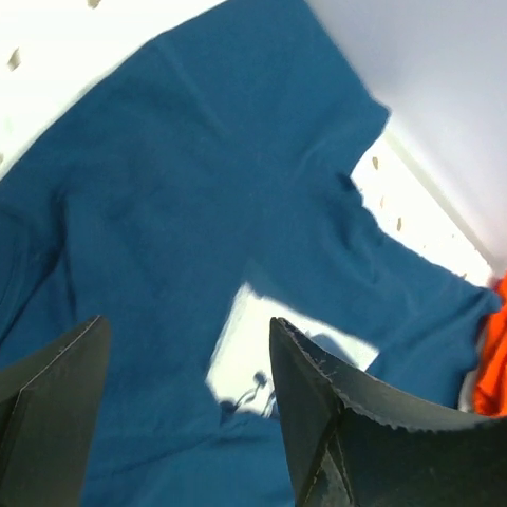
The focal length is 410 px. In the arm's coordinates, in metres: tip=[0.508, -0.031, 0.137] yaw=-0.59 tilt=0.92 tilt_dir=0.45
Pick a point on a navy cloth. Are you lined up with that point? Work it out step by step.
Navy cloth: pixel (205, 161)
Going straight down, the gripper lands at: (83, 283)
Error right in the picture ≈ 0.086 m
Error up in the picture ≈ 0.079 m
Picture right, in the arm's axes = (cos(yaw), sin(yaw)) = (cos(-0.59), sin(-0.59)) = (0.831, -0.556)
Picture up, in the arm's axes = (-sin(yaw), cos(yaw)) = (0.556, 0.831)
Move = error right × picture right + error up × picture up = 0.086 × (0.831, -0.556) + 0.079 × (0.556, 0.831) = (0.115, 0.018) m
Goal = tip + move = (0.508, -0.031) + (0.115, 0.018) = (0.623, -0.013) m
Distance to move = √(0.115² + 0.018²) = 0.116 m
Lined up (within 0.02 m)? 0.116 ≥ 0.02, so no
